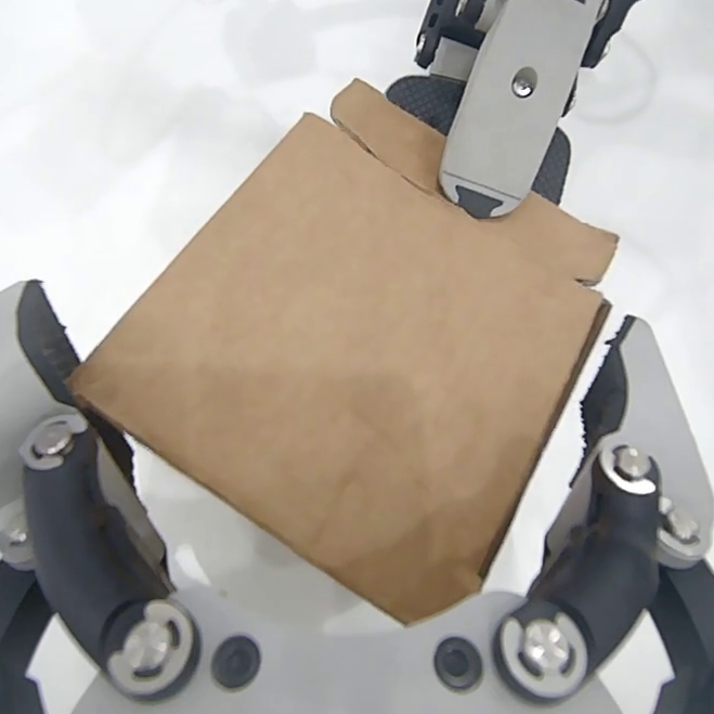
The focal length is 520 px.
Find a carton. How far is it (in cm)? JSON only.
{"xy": [342, 376], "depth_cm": 9.5}
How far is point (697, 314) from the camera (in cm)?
21.2
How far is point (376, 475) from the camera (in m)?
0.088
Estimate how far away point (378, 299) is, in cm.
10.3
